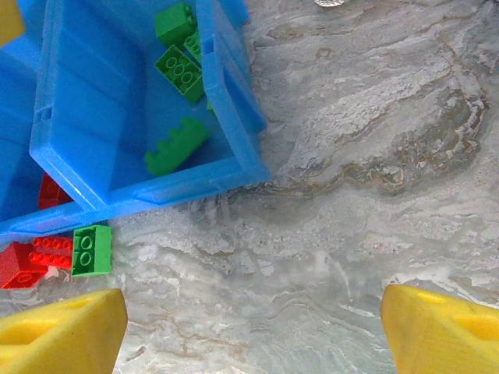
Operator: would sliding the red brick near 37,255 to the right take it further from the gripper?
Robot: nope
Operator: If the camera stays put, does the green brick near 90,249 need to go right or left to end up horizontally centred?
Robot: right
